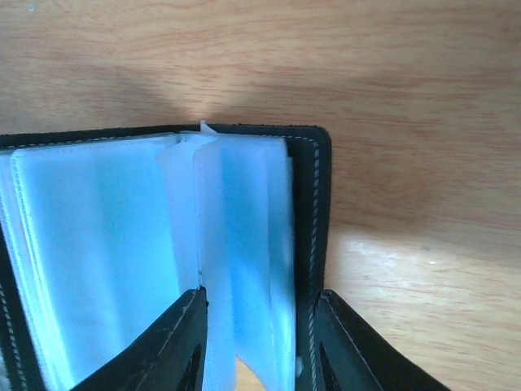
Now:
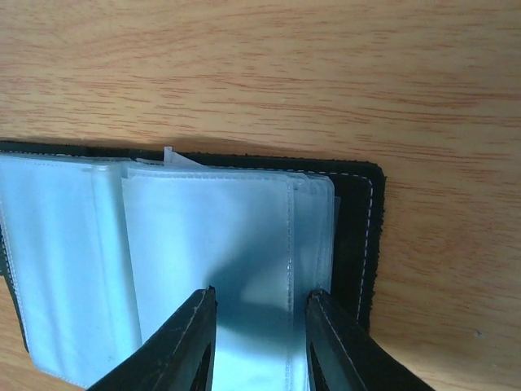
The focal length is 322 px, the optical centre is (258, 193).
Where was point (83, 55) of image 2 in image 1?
[134, 49]
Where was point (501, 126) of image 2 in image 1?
[439, 101]
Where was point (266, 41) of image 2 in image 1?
[278, 40]
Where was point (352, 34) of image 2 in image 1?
[339, 36]
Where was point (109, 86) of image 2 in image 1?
[155, 73]
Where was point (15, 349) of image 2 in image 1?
hidden
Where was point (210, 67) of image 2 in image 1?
[236, 59]
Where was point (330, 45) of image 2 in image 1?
[324, 44]
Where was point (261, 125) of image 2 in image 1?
[273, 102]
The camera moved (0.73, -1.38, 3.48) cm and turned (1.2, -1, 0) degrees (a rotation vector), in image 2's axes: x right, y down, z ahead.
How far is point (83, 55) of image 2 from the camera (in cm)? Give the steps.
In image 1: (134, 49)
Lens distortion: small
With the camera's turn undone = (134, 49) rotated by (-1.2, 1, 0) degrees = (141, 58)
Parallax in x = 141 - 83 = 58 px
Pixels from centre = 141 - 258 = -117 px
Depth = (focal length * move right - pixels from centre * move ahead) / parallax = (322 * 0.73 - (-117) * 3.48) / 58 = (235.06 - (-407.16)) / 58 = 642.22 / 58 = 11.1 cm
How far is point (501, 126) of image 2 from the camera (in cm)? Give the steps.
In image 1: (439, 101)
Lens distortion: small
With the camera's turn undone = (439, 101) rotated by (-1.2, 1, 0) degrees = (445, 107)
Parallax in x = 445 - 501 = -56 px
Pixels from centre = 445 - 258 = 187 px
Depth = (focal length * move right - pixels from centre * move ahead) / parallax = (322 * 0.73 - 187 * 3.48) / (-56) = (235.06 - 650.76) / (-56) = -415.7 / (-56) = 7.4 cm
